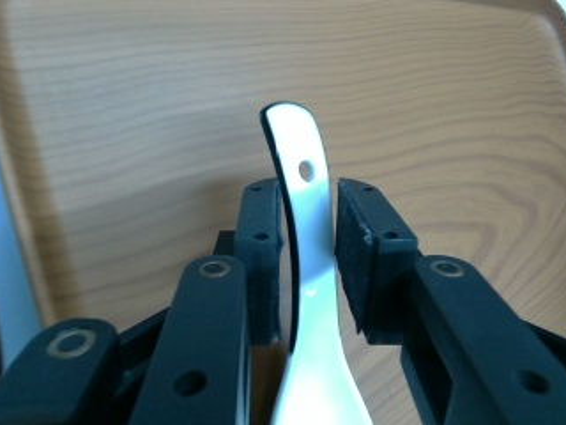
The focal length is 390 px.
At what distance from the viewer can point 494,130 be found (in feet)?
0.727

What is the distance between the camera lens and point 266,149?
13.6 cm

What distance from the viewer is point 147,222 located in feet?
0.361

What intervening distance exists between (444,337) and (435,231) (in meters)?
0.126

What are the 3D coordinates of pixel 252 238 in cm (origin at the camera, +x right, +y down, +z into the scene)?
(-0.6, 0.5, 7.9)

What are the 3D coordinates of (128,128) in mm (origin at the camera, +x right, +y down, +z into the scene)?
(-45, -24, 111)

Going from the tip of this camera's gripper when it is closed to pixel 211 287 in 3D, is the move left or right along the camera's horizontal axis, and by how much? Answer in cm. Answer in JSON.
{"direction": "left", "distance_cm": 2.3}

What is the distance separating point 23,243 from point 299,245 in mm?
66

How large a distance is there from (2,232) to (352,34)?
15.1cm

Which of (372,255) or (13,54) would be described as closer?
(372,255)

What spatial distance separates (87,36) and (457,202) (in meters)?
0.170

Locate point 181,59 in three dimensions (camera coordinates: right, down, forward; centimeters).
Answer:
(-3.3, -5.0, 12.4)

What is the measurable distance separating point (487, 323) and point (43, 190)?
0.103 m

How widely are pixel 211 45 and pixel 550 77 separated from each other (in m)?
0.268

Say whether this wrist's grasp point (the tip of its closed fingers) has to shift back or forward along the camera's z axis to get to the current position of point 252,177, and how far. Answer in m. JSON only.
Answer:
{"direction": "forward", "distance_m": 0.019}

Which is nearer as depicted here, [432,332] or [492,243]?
[432,332]

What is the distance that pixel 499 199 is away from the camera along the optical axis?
8.36 inches

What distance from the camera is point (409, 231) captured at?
8.1cm

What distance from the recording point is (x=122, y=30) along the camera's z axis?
11.5 cm

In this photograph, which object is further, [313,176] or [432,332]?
[313,176]

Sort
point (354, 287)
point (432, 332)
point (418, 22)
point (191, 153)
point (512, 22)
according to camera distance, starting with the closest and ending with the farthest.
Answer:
point (432, 332) < point (354, 287) < point (191, 153) < point (418, 22) < point (512, 22)

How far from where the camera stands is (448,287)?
0.226ft

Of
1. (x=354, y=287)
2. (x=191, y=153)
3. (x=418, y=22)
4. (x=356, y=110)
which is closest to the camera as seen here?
(x=354, y=287)

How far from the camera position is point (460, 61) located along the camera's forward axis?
0.214m

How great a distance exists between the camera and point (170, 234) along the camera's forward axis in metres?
0.113

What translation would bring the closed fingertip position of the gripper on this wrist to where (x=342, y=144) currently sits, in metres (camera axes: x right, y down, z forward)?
(0.014, -0.029, 0.044)

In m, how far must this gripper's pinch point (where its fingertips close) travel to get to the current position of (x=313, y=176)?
0.017
